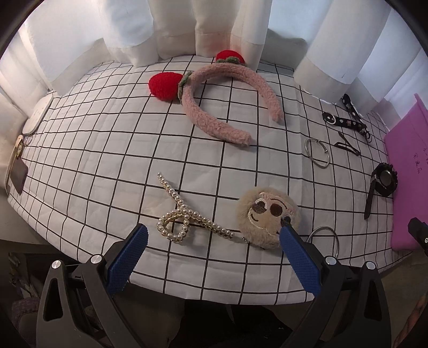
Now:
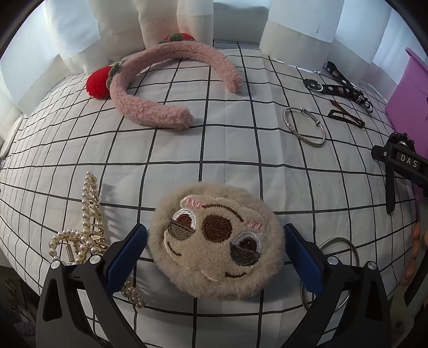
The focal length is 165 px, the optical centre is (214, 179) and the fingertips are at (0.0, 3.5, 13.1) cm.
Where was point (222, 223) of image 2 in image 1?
[278, 208]
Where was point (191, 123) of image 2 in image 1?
[250, 143]
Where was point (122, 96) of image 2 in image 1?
[199, 111]
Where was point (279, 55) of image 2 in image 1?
[307, 86]
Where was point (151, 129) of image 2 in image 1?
[220, 141]
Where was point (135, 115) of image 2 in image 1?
[211, 129]
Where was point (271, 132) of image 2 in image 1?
[296, 156]
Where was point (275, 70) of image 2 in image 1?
[303, 102]
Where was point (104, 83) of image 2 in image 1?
[174, 91]
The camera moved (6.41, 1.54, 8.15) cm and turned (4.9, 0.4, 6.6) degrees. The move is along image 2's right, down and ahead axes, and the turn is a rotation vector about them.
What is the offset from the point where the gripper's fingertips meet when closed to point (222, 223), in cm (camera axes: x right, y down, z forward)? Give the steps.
Match in image 1: (278, 208)
Lens distortion: too large to triangulate
Depth by eye ~ 7.5 cm
Right of the camera = (x - centre x) * depth / focal length = (222 - 214) * 7.5 / 165 = 0.4 cm
Down from the camera = (y - centre y) * depth / focal length = (223 - 179) * 7.5 / 165 = 2.0 cm
From the fingertips = (right, down, depth) - fingertips = (0.4, 2.0, 7.5) - (0.0, 3.5, 13.1) = (0.4, -1.5, -5.6) cm
Between the fingers? no
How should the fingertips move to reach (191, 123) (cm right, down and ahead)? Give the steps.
Match in image 1: (250, 143)
Lens distortion: small
Without the rotation = (250, 143) rotated by (-4.9, -0.4, -6.6) degrees = (245, 154)
Disparity in x = 245 - 191 = 54 px
Pixels from centre = 245 - 214 = 31 px
Depth = (focal length * move right - pixels from centre * move ahead) / disparity = (165 * 6.41 - 31 * 8.15) / 54 = (1057.65 - 252.65) / 54 = 805 / 54 = 14.9 cm
Right of the camera ~ -2.2 cm
Down from the camera ~ -5.3 cm
From the fingertips = (right, down, depth) - fingertips = (-2.2, -5.3, 14.9) - (0.0, 3.5, 13.1) = (-2.2, -8.8, 1.8) cm
Between the fingers? no
